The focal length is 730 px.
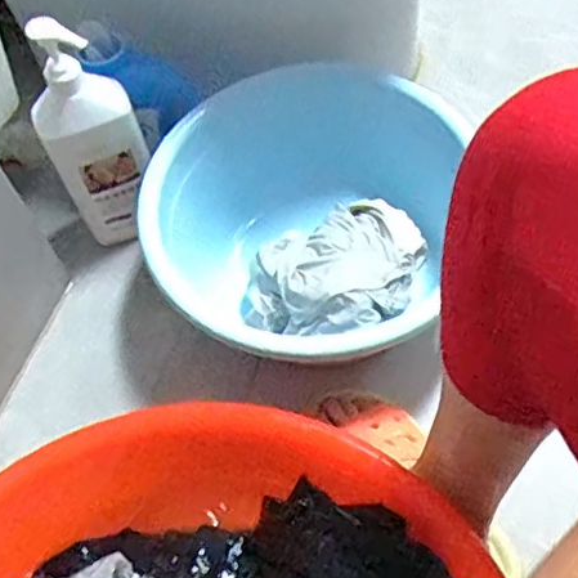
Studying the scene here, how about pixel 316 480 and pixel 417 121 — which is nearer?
pixel 316 480

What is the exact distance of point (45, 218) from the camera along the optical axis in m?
1.001

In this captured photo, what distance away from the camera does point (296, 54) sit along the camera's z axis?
922 mm

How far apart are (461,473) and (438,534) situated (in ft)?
0.162

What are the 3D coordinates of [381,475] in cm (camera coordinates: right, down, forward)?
(7.3, 14.7, 56.8)

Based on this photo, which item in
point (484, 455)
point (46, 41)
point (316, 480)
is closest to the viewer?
point (484, 455)

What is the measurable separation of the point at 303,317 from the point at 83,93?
312mm

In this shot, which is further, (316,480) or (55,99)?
(55,99)

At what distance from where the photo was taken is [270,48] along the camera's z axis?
0.913 meters

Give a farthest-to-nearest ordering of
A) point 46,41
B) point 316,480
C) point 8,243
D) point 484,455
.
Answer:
point 8,243 → point 46,41 → point 316,480 → point 484,455

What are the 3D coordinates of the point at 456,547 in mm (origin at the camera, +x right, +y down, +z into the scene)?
(125, 193, 539)

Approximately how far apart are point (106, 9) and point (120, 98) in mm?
95

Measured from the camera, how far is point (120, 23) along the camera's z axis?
2.570 ft

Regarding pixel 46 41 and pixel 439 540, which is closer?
pixel 439 540

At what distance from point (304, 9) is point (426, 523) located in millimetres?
614

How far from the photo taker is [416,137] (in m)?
0.813

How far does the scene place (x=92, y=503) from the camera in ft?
2.091

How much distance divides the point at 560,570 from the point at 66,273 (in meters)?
0.670

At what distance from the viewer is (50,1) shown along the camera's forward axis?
2.442 ft

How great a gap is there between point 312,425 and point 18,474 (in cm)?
24.5

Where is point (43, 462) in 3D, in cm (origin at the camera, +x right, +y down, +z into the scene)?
(-20.3, 14.4, 61.2)

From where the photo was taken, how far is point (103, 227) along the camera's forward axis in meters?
0.858

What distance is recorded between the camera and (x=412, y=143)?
0.823 metres
